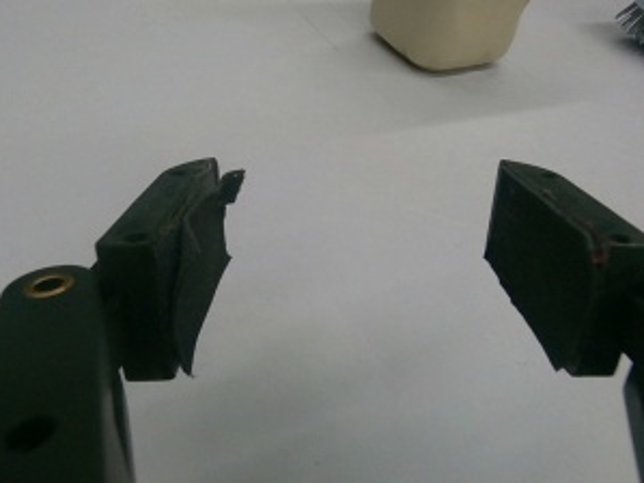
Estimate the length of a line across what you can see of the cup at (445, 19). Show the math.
Physical size: about 9.4 cm
Edge pixels: (371, 19), (518, 19)
Apparent size = 518 - 371 = 147 px
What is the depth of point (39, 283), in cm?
7.4
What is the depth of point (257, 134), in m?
0.233
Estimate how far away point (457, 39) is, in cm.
28.6
